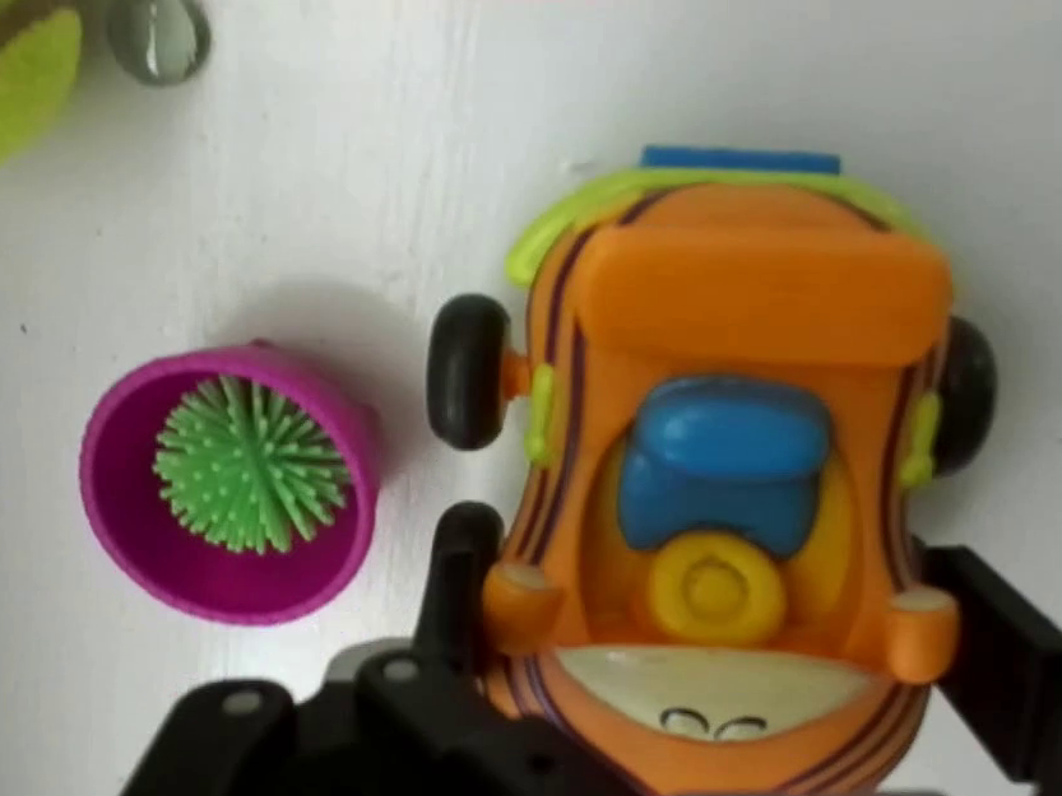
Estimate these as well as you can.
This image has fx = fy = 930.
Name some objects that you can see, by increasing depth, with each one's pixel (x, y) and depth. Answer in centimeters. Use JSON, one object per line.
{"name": "green spiky ball", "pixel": [242, 468], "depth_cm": 18.6}
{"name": "purple plastic cup", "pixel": [124, 508], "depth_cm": 18.9}

